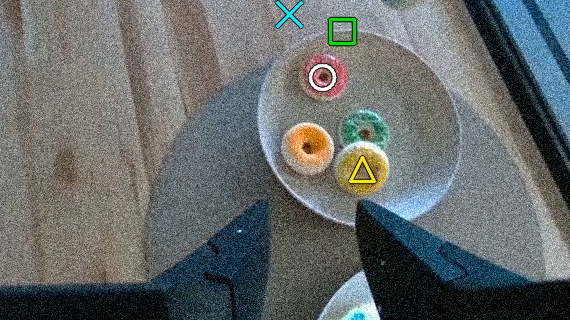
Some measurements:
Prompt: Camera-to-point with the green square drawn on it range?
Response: 13.0 inches.

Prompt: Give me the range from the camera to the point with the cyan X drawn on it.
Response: 14.6 inches.

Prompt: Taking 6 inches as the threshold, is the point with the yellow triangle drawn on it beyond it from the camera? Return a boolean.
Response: True

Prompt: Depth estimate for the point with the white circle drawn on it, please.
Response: 13.0 inches.

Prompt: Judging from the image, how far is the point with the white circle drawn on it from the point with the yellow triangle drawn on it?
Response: 4.1 inches.

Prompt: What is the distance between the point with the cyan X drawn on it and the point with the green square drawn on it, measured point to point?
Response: 3.0 inches.

